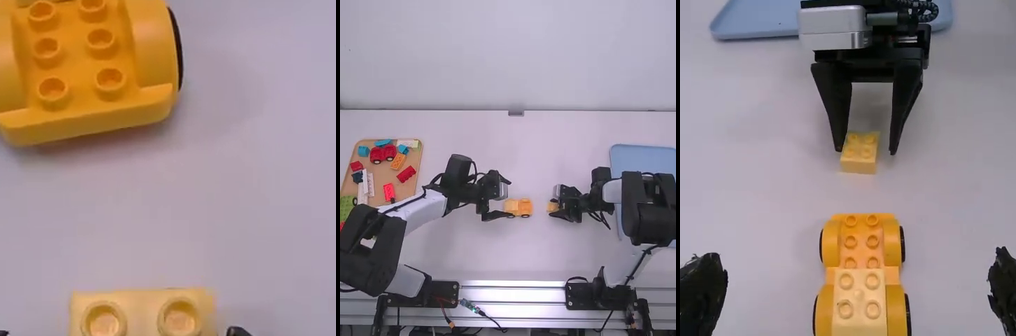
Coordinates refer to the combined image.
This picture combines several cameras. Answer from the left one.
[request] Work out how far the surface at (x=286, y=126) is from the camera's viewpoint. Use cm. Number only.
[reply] 14.7
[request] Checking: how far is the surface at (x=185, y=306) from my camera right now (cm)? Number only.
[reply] 9.1
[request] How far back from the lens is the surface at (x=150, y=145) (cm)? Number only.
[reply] 14.1
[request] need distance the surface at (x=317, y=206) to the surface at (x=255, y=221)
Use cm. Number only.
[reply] 1.9
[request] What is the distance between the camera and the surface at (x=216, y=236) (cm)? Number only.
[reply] 12.6
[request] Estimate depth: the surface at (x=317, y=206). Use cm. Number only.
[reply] 13.3
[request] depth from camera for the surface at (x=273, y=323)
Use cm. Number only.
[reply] 11.5
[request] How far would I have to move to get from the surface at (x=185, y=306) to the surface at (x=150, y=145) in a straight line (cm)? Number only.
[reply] 6.2
